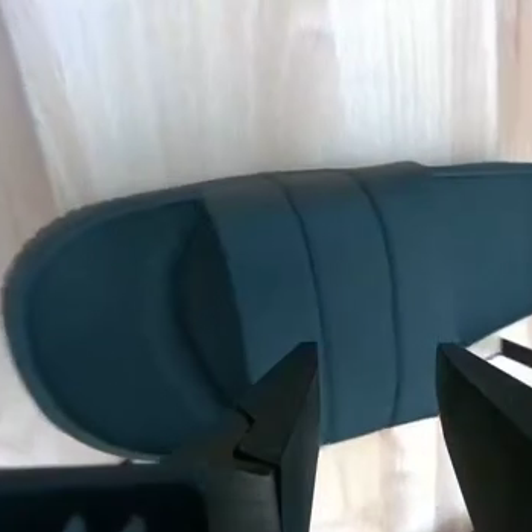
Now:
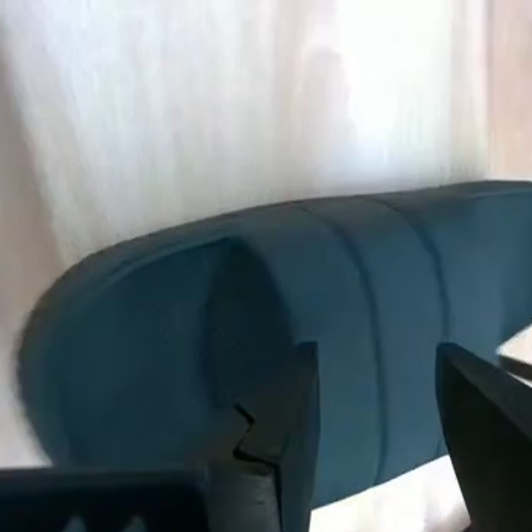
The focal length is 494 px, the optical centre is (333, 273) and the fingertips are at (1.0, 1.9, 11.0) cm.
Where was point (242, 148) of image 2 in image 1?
[226, 121]
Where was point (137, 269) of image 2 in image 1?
[99, 225]
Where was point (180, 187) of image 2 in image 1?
[163, 154]
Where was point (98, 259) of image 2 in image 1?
[74, 214]
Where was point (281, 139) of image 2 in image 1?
[266, 113]
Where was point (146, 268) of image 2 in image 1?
[109, 224]
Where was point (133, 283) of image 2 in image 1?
[97, 238]
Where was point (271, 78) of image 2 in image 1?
[254, 56]
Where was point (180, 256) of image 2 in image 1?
[145, 215]
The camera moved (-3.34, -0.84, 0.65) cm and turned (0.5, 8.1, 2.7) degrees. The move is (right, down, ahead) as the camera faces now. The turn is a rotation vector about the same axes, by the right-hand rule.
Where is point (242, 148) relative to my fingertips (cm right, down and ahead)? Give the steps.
Match in image 1: (226, 121)
Lens distortion: small
With the camera's turn undone = (226, 121) rotated by (-0.5, -8.1, -2.7) degrees = (143, 126)
Parallax in x = 143 - 242 = -99 px
Pixels from centre = 143 - 333 = -190 px
Depth = (focal length × move right - pixels from centre × move ahead) / parallax = (494 × (-3.34) - (-190) × 0.65) / (-99) = (-1649.96 - (-123.5)) / (-99) = -1526.46 / (-99) = 15.4 cm
Right of the camera = (x - centre x) × depth / focal length = (242 - 333) × 15.4 / 494 = -2.8 cm
Down from the camera = (y - centre y) × depth / focal length = (148 - 273) × 15.4 / 494 = -3.9 cm
From the fingertips = (right, down, depth) - fingertips = (-2.8, -3.9, 15.4) - (1.0, 1.9, 11.0) = (-3.8, -5.8, 4.4) cm
If I closed now, would that point be between the fingertips? no
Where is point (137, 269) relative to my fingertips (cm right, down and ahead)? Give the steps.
Match in image 1: (99, 225)
Lens distortion: small
With the camera's turn undone = (99, 225) rotated by (-0.5, -8.1, -2.7) degrees = (5, 239)
Parallax in x = 5 - 137 = -132 px
Pixels from centre = 5 - 333 = -328 px
Depth = (focal length × move right - pixels from centre × move ahead) / parallax = (494 × (-3.34) - (-328) × 0.65) / (-132) = (-1649.96 - (-213.2)) / (-132) = -1436.76 / (-132) = 10.9 cm
Right of the camera = (x - centre x) × depth / focal length = (137 - 333) × 10.9 / 494 = -4.3 cm
Down from the camera = (y - centre y) × depth / focal length = (269 - 273) × 10.9 / 494 = -0.1 cm
From the fingertips = (right, down, depth) - fingertips = (-4.3, -0.1, 10.9) - (1.0, 1.9, 11.0) = (-5.3, -2.0, -0.1) cm
If I closed now, would that point be between the fingertips? no
